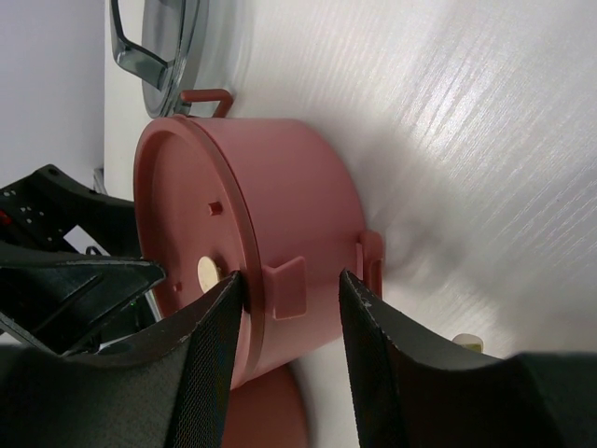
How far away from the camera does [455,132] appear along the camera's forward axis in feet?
0.45

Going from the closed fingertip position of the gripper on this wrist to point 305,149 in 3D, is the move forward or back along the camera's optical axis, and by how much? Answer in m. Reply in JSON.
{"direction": "forward", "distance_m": 0.024}

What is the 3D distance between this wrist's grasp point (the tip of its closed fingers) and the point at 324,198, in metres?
0.04

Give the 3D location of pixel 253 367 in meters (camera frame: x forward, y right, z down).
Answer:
(0.156, -0.019, 0.060)

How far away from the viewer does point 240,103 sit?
0.26 meters

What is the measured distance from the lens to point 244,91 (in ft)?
0.81

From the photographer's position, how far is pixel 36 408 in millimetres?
36

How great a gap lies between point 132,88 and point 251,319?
0.40 meters

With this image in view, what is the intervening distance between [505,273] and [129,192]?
51.4cm

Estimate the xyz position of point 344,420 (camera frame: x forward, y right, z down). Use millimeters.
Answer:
(221, 28, 118)

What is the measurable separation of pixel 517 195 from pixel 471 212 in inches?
0.69

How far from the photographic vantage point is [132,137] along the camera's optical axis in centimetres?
46.9

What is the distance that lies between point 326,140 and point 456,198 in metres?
0.08

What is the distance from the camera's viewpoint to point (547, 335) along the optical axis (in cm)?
12.5

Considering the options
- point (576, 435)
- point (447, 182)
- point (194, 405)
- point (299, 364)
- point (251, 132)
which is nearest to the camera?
point (576, 435)

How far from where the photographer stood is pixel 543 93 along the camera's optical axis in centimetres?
11.4

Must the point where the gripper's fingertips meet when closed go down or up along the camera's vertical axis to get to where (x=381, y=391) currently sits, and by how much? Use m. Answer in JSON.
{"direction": "down", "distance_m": 0.018}

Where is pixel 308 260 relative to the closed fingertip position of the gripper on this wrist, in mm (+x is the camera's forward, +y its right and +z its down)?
(0, 8, -6)

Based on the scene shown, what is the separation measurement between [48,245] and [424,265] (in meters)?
0.25

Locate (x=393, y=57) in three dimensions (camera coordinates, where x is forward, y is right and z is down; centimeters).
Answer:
(15.4, 4.0, -7.2)

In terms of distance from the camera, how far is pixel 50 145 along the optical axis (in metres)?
0.62

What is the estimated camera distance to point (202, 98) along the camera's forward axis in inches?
9.71

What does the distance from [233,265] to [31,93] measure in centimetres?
58.8

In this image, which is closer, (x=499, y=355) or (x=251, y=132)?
(x=499, y=355)

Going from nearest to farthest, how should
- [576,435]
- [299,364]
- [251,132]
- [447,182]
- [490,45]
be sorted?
1. [576,435]
2. [490,45]
3. [447,182]
4. [251,132]
5. [299,364]

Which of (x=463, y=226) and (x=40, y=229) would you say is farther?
(x=40, y=229)
